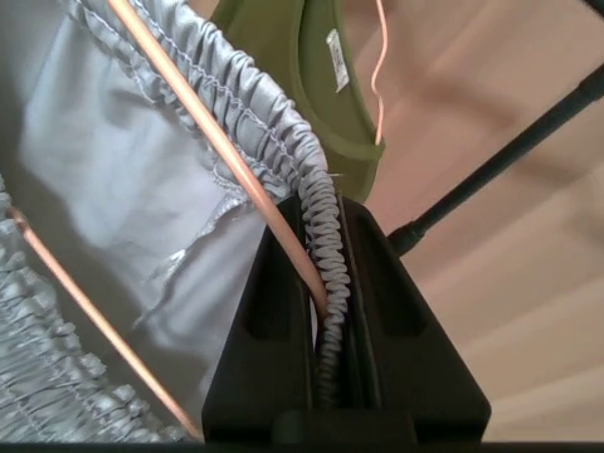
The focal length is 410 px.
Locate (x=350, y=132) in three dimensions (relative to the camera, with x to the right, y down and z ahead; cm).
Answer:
(4.1, -7.9, 34.5)

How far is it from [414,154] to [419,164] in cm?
2.3

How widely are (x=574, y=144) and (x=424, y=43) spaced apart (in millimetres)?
273

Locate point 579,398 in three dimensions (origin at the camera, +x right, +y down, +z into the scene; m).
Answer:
(0.620, 0.384, 0.921)

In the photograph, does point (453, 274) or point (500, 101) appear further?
point (453, 274)

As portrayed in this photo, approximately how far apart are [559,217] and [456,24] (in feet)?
1.262

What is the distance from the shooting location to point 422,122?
0.650m

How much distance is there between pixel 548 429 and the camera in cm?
102.4

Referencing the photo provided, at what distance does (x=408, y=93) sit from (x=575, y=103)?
30.3cm

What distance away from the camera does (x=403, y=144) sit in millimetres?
688

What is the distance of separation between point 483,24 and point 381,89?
164 mm

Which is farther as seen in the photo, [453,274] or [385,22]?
[453,274]

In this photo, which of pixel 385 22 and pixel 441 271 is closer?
pixel 385 22

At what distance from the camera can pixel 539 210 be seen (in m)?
0.714

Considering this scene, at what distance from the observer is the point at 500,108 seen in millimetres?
605

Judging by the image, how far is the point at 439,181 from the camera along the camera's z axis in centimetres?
72.5

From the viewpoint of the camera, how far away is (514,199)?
2.335 ft

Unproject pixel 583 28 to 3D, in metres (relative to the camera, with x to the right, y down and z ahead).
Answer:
(0.344, -0.243, 0.505)

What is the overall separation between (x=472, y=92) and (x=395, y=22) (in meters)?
0.149

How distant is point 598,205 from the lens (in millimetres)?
678

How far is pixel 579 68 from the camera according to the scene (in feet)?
1.769
